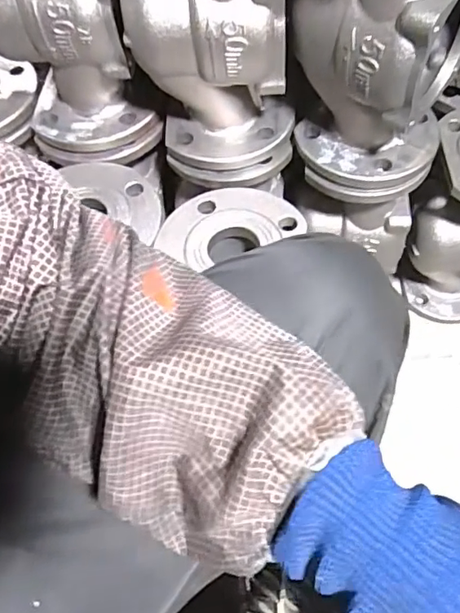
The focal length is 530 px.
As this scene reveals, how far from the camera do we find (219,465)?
217 millimetres

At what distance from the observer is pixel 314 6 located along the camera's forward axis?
1.366ft

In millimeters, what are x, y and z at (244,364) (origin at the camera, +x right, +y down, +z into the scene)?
(6, 22, 206)

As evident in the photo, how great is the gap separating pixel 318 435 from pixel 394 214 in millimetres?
469

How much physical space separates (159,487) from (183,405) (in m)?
0.04

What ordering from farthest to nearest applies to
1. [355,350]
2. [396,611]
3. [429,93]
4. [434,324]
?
[434,324] → [429,93] → [355,350] → [396,611]

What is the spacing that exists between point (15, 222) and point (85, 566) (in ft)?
0.61

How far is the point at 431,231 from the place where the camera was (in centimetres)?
63.1

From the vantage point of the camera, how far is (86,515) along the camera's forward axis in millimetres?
287

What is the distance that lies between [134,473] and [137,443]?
0.043 feet

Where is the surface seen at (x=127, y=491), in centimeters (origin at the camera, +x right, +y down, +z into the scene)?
(-4.0, 7.4, 22.5)

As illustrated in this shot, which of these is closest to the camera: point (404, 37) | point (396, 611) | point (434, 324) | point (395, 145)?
point (396, 611)

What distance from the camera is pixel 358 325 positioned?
27.6 cm

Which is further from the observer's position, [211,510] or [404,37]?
[404,37]

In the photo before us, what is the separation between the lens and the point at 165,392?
0.21 m

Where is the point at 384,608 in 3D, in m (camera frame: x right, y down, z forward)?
(0.051, 0.099, 0.179)

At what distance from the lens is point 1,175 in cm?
23.4

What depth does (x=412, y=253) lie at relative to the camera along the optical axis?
2.183 ft

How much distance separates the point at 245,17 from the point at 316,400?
36.2 cm

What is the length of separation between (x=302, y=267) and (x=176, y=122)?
35.6 cm

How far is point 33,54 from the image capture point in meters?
0.51

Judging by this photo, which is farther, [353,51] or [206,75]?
[206,75]

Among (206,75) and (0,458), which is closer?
(0,458)
